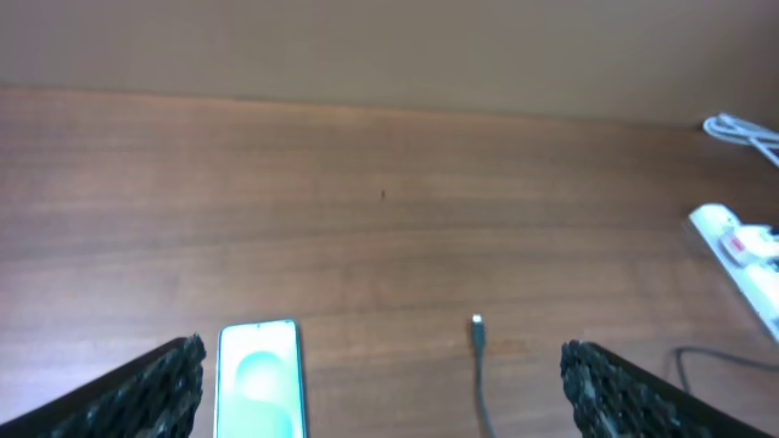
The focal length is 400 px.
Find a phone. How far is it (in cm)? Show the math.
Pixel: (259, 388)
Opposite edges: (217, 378), (301, 378)
Size in the image = 301 - 217 = 84 px
Actual size: about 7.1 cm
Distance from the camera = focal length * actual size / size in the image = 400 * 7.1 / 84 = 33.8 cm
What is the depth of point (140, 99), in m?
0.523
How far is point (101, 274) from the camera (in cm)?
37.6
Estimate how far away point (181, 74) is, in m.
0.517
